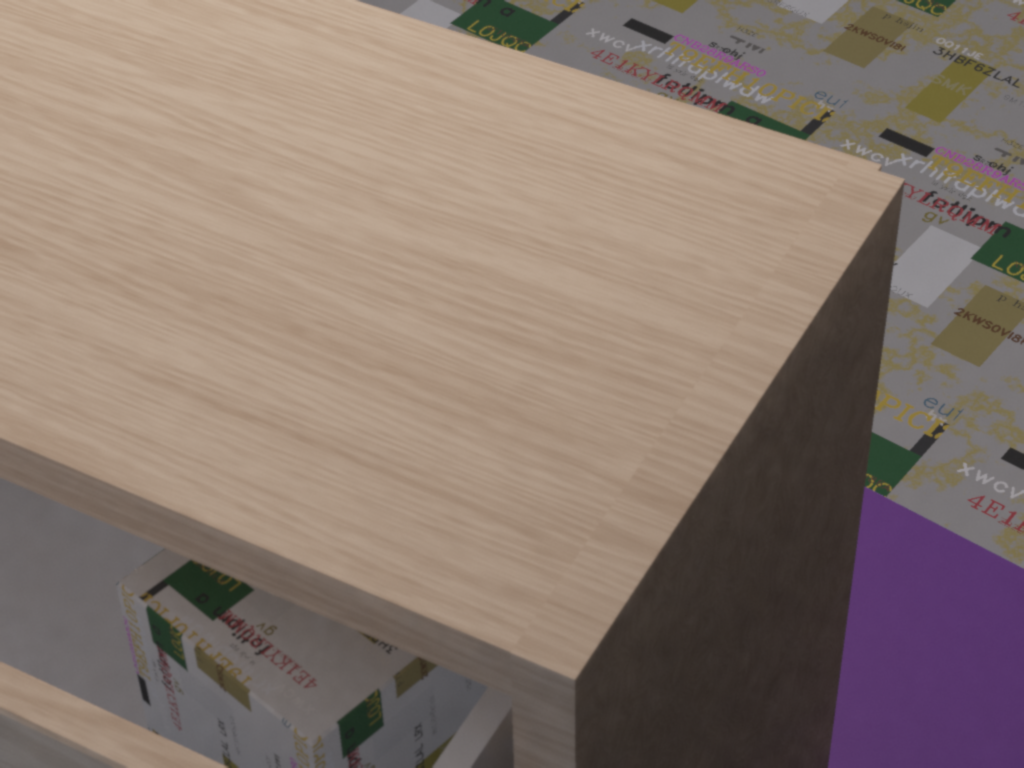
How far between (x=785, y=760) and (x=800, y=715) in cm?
1.6

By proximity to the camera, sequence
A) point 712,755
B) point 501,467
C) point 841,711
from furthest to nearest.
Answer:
point 841,711 > point 712,755 > point 501,467

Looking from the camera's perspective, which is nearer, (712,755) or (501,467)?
(501,467)

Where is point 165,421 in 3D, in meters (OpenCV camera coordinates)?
(-0.085, 0.009, 0.555)

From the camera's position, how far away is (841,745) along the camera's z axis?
90.0 cm

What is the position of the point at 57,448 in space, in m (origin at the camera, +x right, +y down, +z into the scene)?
(-0.111, 0.016, 0.550)

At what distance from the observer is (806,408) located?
0.60m

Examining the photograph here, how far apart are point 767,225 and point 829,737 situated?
253mm

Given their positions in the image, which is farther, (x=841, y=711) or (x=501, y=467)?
(x=841, y=711)

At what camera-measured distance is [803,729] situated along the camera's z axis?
74.2cm

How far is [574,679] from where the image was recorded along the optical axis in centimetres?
49.6

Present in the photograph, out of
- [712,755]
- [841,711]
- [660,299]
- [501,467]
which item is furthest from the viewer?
[841,711]

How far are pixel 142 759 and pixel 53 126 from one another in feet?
0.69

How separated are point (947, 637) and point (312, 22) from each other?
416 mm

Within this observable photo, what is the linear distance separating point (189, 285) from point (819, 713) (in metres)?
0.29

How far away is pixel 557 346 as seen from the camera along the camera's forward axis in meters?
0.57

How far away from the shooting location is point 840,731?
0.90 m

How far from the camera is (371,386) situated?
56.2 cm

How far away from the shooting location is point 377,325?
578 mm

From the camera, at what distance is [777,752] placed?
71.7cm

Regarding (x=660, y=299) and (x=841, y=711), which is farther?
(x=841, y=711)

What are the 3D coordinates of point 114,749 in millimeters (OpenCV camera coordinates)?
(-89, 82, 508)

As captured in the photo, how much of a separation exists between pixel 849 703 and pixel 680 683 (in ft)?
1.16
